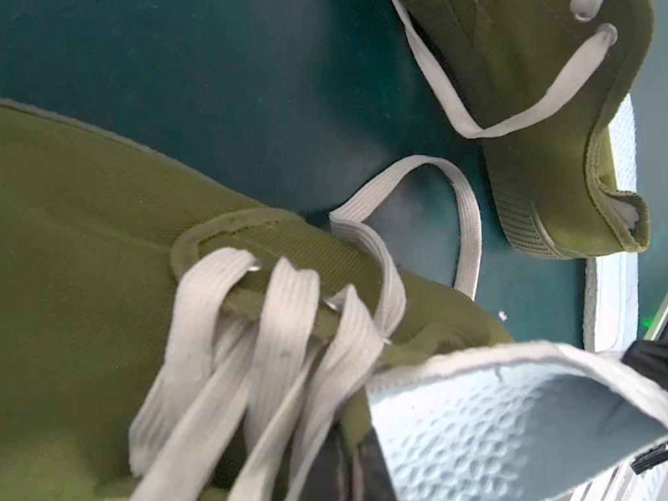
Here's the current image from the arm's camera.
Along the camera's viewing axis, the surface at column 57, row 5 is 13 cm out.
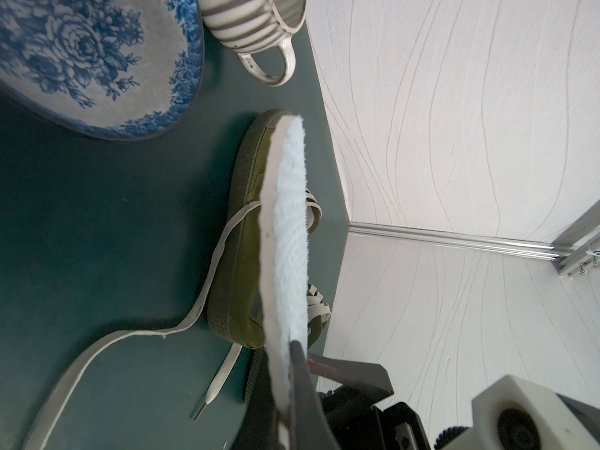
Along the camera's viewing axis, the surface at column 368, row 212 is 84 cm out.
